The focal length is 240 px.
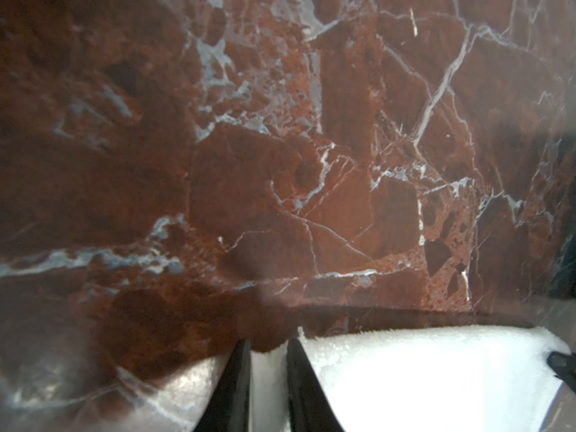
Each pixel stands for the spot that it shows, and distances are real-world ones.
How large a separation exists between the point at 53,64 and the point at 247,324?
104 mm

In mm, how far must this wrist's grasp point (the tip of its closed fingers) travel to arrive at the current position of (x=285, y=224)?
49

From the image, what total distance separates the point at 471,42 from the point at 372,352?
0.184 m

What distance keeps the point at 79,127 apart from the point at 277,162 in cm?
6.7

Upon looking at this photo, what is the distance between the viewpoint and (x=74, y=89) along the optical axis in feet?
0.213

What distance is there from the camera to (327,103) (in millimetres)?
110

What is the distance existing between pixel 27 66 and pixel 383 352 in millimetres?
187

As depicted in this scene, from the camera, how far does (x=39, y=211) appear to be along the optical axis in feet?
0.210

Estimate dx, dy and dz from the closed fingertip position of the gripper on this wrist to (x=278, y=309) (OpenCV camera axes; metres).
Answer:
(0.004, -0.011, 0.016)

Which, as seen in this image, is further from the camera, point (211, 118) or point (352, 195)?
point (352, 195)

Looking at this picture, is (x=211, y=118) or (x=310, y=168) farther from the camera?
(x=310, y=168)

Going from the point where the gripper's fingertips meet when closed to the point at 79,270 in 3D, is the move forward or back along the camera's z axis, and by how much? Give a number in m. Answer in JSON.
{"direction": "back", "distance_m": 0.023}

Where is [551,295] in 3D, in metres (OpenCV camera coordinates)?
(0.289, 0.082, 0.292)

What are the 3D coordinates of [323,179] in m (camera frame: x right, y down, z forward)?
(0.016, -0.016, 0.114)

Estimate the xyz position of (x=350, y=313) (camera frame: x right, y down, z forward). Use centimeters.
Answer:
(3.3, 4.9, 13.4)

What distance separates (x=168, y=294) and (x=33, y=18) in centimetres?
8.4

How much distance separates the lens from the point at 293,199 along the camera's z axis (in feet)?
0.351

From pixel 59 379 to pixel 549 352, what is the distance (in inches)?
16.24

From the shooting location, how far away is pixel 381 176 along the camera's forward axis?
0.438 ft

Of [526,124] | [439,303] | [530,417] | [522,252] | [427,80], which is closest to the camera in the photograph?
[427,80]

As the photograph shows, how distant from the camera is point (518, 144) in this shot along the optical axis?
0.207 metres

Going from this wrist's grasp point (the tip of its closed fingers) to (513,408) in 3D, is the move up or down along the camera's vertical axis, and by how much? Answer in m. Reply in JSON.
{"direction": "down", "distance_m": 0.130}

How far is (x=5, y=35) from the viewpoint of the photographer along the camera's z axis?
0.186ft

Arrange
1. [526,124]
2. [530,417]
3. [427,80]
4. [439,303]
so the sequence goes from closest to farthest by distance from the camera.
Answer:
[427,80]
[439,303]
[526,124]
[530,417]

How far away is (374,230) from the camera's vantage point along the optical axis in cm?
13.6

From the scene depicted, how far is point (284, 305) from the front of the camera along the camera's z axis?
4.39 inches
